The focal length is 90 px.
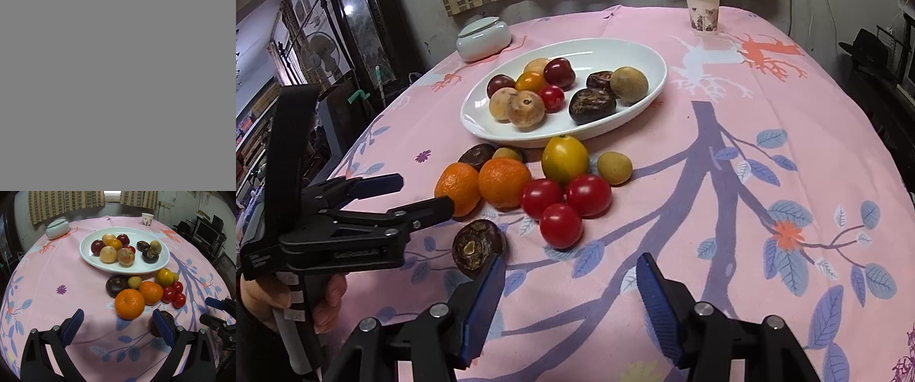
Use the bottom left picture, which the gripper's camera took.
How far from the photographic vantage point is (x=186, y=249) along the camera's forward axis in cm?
30.8

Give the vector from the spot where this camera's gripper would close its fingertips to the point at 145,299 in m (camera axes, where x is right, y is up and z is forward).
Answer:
(0.044, 0.009, 0.011)

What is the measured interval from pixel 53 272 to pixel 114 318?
195 millimetres

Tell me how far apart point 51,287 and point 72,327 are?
5.67 inches

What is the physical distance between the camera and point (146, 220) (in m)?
0.402

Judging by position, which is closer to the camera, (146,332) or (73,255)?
(146,332)

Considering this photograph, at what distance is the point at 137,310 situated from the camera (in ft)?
0.393

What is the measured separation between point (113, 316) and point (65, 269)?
0.171 meters

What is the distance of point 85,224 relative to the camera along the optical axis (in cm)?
42.3

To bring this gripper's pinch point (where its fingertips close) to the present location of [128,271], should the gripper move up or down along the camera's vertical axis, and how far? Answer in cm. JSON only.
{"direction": "up", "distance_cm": 5.7}

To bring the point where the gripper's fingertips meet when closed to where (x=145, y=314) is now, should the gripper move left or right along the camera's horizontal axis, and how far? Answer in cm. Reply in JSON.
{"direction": "right", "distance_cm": 4.9}

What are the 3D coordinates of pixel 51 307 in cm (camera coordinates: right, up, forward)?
(-13.1, -4.5, 14.1)

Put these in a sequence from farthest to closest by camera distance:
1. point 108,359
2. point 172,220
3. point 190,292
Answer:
1. point 172,220
2. point 190,292
3. point 108,359

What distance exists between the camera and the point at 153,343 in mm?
113

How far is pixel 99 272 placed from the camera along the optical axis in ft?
0.657

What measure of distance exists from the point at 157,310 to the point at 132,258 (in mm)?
127

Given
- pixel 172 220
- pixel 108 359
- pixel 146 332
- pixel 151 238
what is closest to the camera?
pixel 108 359

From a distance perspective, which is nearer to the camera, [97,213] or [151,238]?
[151,238]

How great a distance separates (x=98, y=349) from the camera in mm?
107

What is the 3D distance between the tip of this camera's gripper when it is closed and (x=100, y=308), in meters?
0.037

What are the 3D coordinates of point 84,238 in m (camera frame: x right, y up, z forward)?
(-0.100, 0.138, 0.237)

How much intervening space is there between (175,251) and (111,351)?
0.376 meters

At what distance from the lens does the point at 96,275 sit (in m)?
0.194

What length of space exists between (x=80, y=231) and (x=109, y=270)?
34.4 centimetres

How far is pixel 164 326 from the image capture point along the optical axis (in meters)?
0.076

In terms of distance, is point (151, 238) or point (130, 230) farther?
point (130, 230)

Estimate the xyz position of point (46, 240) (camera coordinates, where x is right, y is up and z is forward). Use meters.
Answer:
(-0.392, 0.240, 0.335)
